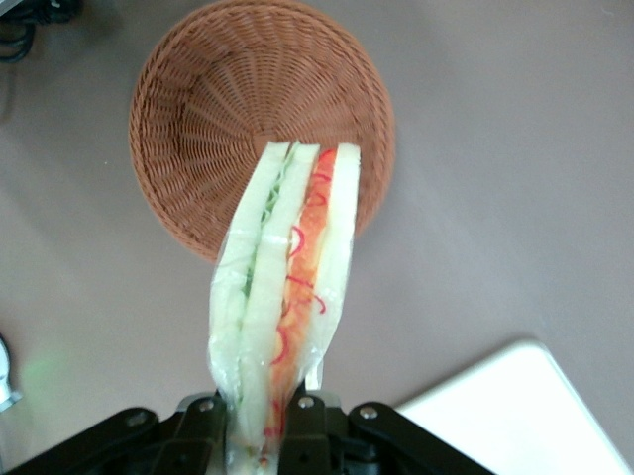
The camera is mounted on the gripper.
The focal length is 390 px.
The surface at (x=124, y=309) and the empty basket at pixel (x=213, y=109): which is further from the camera?

surface at (x=124, y=309)

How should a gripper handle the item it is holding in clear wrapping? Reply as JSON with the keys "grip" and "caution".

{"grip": "light and steady", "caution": "avoid squeezing, as it could squash the soft contents or tear the wrapping"}

how far is the empty basket at pixel (x=213, y=109) from the sandwich at pixel (x=287, y=298) in real life
Give it in meters. Round it. Digits only.

0.38

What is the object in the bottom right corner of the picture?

A flat white object with rounded corners

depth of the sandwich at pixel (x=287, y=298)
Give it in meters. Round it. Digits only.

0.13

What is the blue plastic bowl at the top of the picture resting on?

It's a brown woven one, on a grey surface

